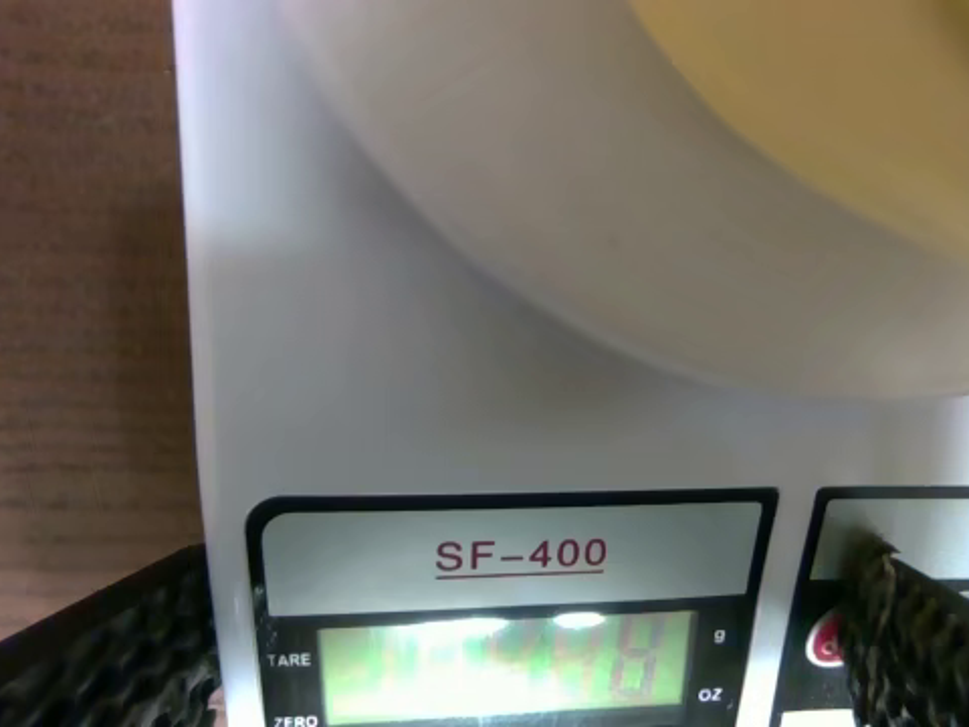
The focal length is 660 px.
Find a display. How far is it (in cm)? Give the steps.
Position in the image: (465, 667)
Edges: (321, 676), (688, 655)
Apparent size = √((688 − 321)² + (676 − 655)²) = 368 px
True size ≈ 5.0 cm
Depth = focal length × true size / apparent size = 660 × 5.0 / 368 = 9.0 cm
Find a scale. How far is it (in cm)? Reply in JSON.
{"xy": [517, 515], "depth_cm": 8.3}
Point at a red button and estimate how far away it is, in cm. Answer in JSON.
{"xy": [822, 639], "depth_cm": 9.6}
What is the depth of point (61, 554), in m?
0.097
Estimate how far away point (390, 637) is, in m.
0.086
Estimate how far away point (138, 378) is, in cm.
9.4
